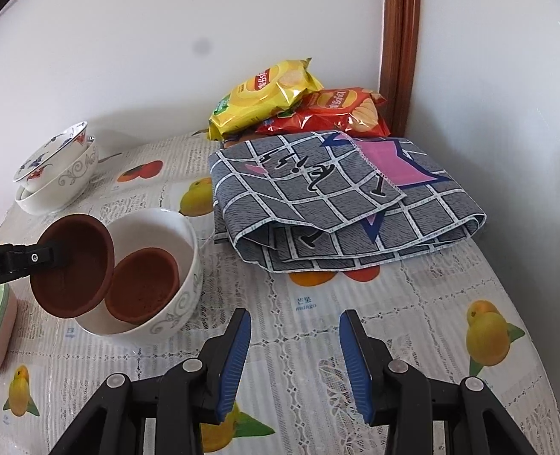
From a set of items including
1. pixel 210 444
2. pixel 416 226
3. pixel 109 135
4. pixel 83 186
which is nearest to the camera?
pixel 210 444

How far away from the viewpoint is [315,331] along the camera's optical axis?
19.0cm

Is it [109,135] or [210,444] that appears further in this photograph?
[109,135]

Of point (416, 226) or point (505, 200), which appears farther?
point (505, 200)

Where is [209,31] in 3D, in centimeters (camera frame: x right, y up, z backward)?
(-13.2, 36.0, -36.8)

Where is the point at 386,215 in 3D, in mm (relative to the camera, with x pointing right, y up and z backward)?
(103, 13, -242)

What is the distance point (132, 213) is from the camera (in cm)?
21.5

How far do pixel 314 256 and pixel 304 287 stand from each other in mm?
29

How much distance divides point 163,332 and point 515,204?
1.472 feet

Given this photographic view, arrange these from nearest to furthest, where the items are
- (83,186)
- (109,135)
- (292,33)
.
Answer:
(83,186) < (292,33) < (109,135)

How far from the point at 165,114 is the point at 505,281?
679 millimetres

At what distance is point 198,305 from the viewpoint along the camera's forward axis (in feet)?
0.696

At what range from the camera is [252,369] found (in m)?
0.172

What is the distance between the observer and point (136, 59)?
0.365 metres

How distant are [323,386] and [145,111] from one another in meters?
0.535

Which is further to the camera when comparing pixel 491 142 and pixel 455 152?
pixel 455 152

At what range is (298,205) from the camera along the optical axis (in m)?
0.241

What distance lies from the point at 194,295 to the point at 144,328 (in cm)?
4.6

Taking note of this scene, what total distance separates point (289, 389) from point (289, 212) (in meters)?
0.137

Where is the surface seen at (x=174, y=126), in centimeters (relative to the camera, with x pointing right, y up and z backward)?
(-21.4, 20.6, -47.5)

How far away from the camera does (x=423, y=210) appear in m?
0.229

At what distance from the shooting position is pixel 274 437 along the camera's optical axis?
13.4cm

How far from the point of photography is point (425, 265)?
0.223m
